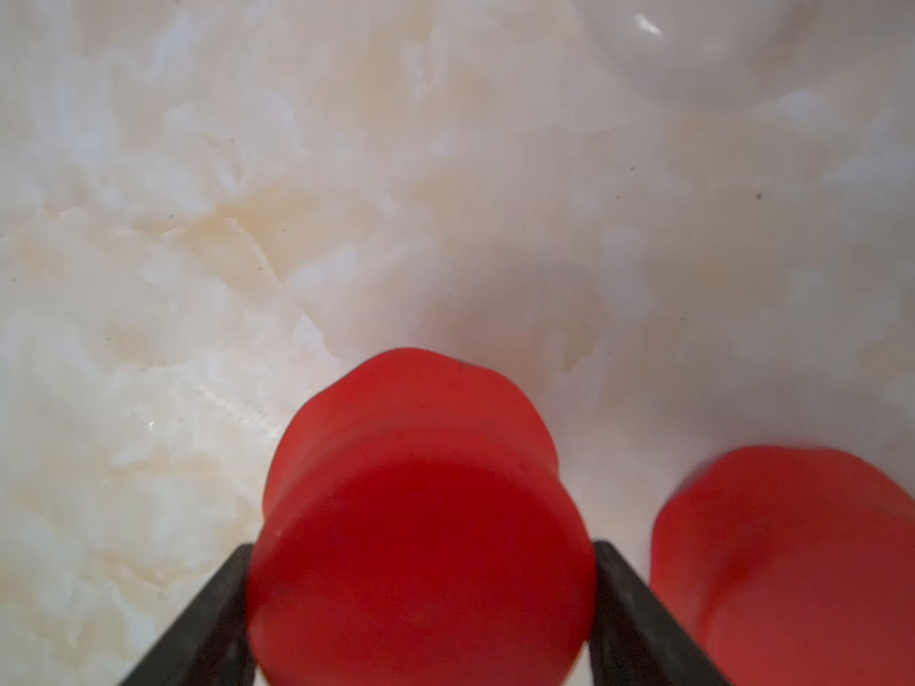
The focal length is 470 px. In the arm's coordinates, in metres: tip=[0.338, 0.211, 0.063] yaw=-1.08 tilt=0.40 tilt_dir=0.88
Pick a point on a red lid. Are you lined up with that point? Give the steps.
Red lid: pixel (854, 621)
Spot straight below the gripper: (451, 467)
Error right in the picture ≈ 0.091 m
Error up in the picture ≈ -0.012 m
Picture right, in the arm's axes = (cos(yaw), sin(yaw)) = (cos(-1.08), sin(-1.08)) = (0.471, -0.882)
Picture up, in the arm's axes = (-sin(yaw), cos(yaw)) = (0.882, 0.471)
Move = error right · picture right + error up · picture up = 0.091 · (0.471, -0.882) + (-0.012) · (0.882, 0.471) = (0.032, -0.086) m
Target = tip + move = (0.338, 0.211) + (0.032, -0.086) = (0.370, 0.125) m
Length of the move = √(0.032² + (-0.086)²) = 0.092 m
Lined up (within 0.02 m)? 0.092 ≥ 0.02, so no
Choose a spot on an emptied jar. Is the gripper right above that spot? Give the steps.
Emptied jar: pixel (728, 2)
Spot straight below the gripper: (451, 467)
Error right in the picture ≈ 0.070 m
Error up in the picture ≈ 0.121 m
Picture right, in the arm's axes = (cos(yaw), sin(yaw)) = (cos(-1.08), sin(-1.08)) = (0.471, -0.882)
Picture up, in the arm's axes = (-sin(yaw), cos(yaw)) = (0.882, 0.471)
Move = error right · picture right + error up · picture up = 0.070 · (0.471, -0.882) + 0.121 · (0.882, 0.471) = (0.140, -0.005) m
Target = tip + move = (0.338, 0.211) + (0.140, -0.005) = (0.478, 0.206) m
Length of the move = √(0.140² + (-0.005)²) = 0.140 m
Lined up (within 0.02 m)? 0.140 ≥ 0.02, so no
